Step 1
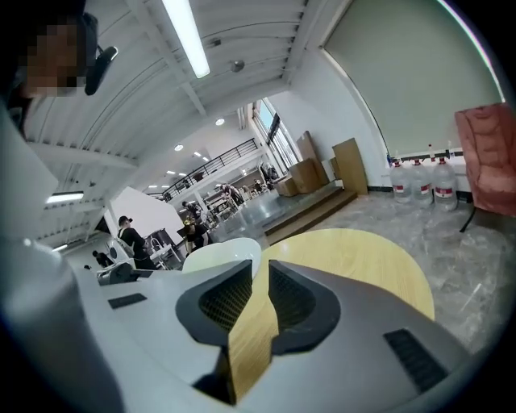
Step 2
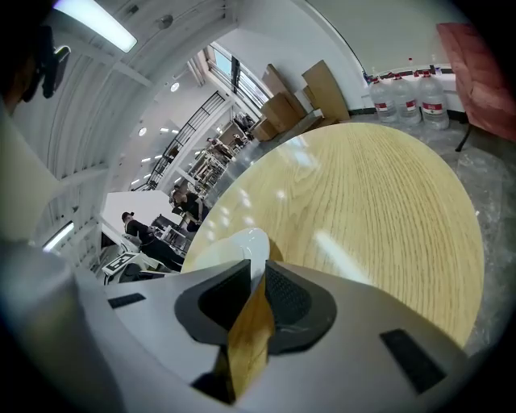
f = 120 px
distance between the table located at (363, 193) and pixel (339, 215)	0.03 m
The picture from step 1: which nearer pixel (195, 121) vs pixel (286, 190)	pixel (195, 121)
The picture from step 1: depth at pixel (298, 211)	2.18 m
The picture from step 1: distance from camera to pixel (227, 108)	1.99 m
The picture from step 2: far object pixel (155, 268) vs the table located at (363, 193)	pixel (155, 268)
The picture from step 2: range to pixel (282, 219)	0.17 m
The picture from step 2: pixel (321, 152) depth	0.20 m
